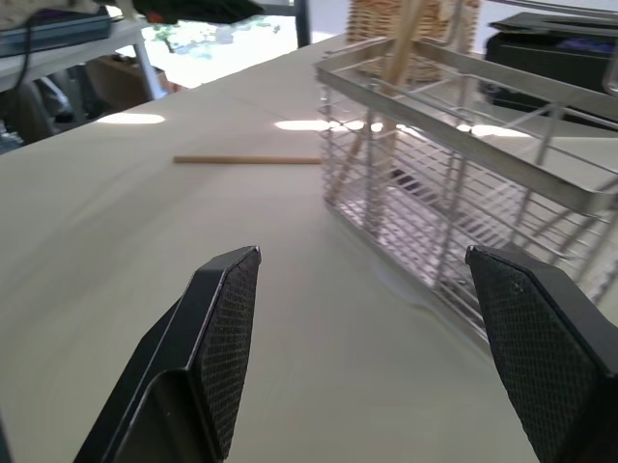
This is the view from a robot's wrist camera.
ok so the point at column 236, row 355 and the point at column 323, row 204, which one is further away from the camera in this shot
Answer: It would be the point at column 323, row 204.
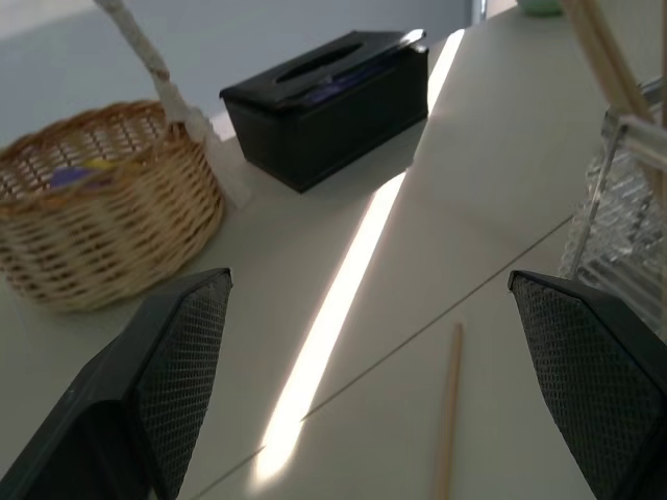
ok so the point at column 144, row 354 and the tissue box at column 329, row 104, which one is further away from the camera in this shot
Answer: It would be the tissue box at column 329, row 104.
